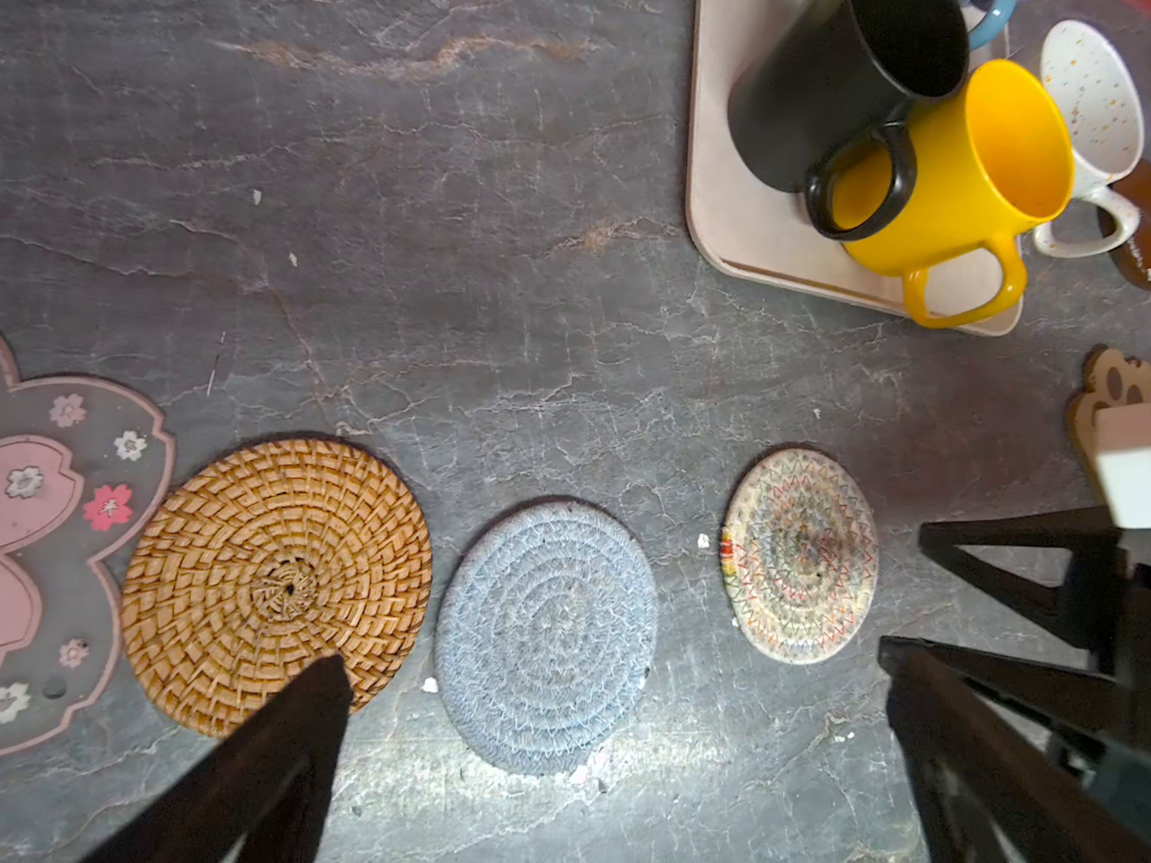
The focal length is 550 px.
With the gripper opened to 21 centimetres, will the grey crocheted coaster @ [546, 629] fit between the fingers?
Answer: Yep.
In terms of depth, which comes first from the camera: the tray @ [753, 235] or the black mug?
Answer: The black mug.
